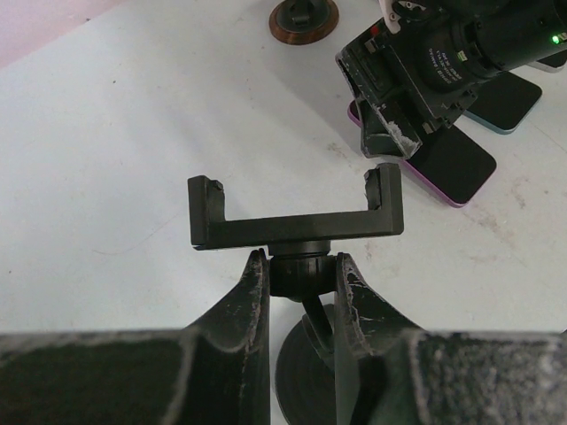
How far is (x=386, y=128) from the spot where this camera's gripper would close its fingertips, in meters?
0.190

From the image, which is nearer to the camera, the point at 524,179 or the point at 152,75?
the point at 524,179

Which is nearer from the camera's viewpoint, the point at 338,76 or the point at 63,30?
the point at 338,76

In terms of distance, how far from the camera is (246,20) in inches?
20.91

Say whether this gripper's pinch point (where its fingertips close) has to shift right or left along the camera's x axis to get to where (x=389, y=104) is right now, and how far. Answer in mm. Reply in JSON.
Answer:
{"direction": "right", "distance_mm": 74}

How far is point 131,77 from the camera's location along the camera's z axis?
1.734ft

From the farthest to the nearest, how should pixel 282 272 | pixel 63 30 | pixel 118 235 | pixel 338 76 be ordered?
pixel 63 30 → pixel 338 76 → pixel 118 235 → pixel 282 272

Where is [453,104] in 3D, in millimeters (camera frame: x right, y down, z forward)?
(138, -88, 298)

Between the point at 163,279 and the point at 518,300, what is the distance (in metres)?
0.326

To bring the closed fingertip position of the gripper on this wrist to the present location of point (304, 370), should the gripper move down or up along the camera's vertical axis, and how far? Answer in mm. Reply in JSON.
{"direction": "down", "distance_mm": 113}

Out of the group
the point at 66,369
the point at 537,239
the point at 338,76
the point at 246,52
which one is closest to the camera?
the point at 66,369

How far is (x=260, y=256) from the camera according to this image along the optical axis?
12.7 cm

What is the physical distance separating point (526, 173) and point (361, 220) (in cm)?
30.9

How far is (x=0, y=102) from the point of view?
1.847ft

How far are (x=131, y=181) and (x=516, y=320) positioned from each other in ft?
1.360

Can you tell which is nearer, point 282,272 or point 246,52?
point 282,272

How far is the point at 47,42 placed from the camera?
60.4cm

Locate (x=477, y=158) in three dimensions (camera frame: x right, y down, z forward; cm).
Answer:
(18.7, -5.3, 35.2)

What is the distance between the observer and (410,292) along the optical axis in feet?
1.069

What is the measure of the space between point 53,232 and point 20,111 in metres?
0.217

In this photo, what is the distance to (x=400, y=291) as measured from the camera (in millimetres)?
328

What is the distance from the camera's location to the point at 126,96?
514 millimetres

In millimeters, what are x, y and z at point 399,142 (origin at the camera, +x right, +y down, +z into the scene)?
(95, -57, 305)

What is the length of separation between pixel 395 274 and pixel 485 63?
18.5 cm

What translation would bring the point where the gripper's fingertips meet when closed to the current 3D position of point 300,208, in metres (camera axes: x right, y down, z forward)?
(0.008, -0.022, 0.237)

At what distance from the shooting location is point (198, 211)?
0.132m

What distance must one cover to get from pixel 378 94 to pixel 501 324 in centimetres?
21.3
